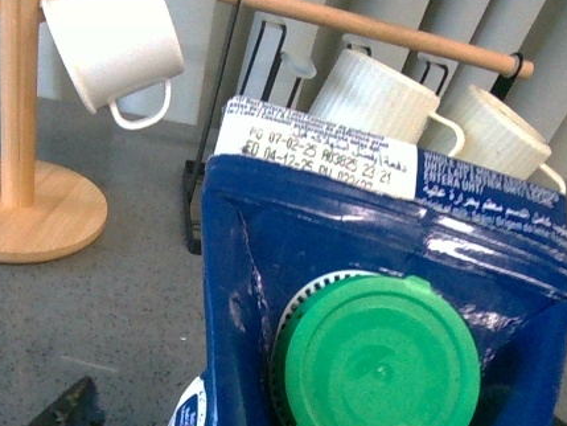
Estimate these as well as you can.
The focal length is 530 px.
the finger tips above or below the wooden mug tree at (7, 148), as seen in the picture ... below
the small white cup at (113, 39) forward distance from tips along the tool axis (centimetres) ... 26
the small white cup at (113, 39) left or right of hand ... left
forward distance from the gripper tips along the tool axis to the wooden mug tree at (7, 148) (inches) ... 11
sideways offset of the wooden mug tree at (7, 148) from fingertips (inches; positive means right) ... -6
